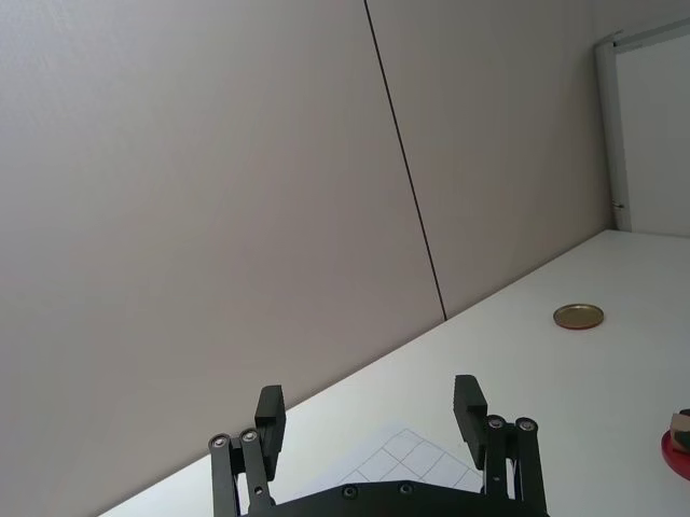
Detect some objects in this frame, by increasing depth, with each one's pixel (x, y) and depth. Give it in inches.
- white grid paper: [397, 452], 17.6 in
- gold metal lid: [580, 316], 23.5 in
- whiteboard: [645, 78], 28.3 in

